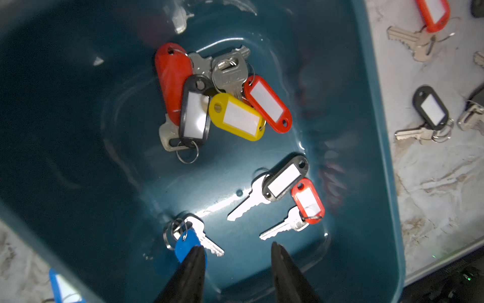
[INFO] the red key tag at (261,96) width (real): 1.8 centimeters.
